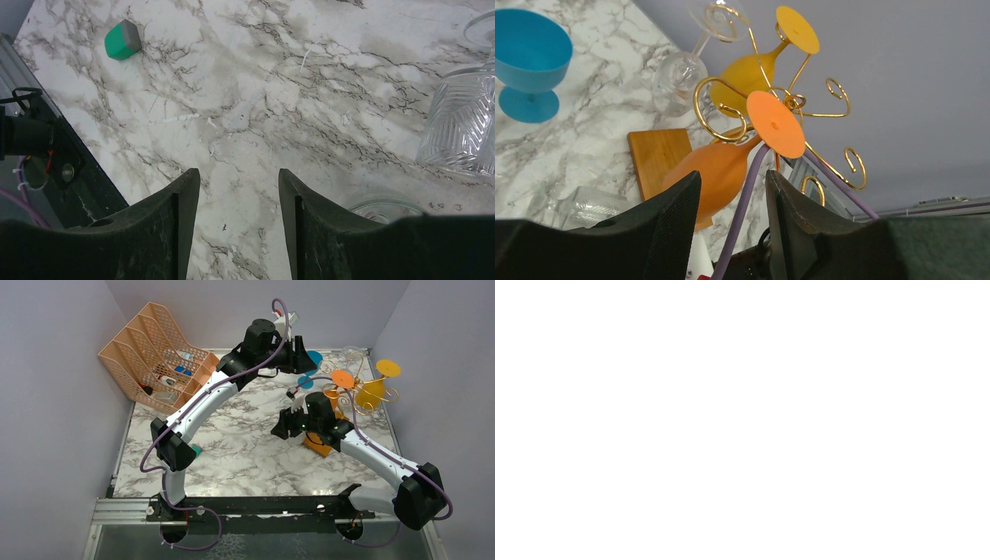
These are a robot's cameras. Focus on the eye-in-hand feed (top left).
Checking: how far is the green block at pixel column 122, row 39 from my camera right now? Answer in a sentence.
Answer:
Looking through the camera, the green block at pixel column 122, row 39 is about 36.0 centimeters away.
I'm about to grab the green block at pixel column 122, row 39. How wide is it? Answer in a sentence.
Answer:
A grasp on the green block at pixel column 122, row 39 requires a jaw opening of about 5.7 centimeters.
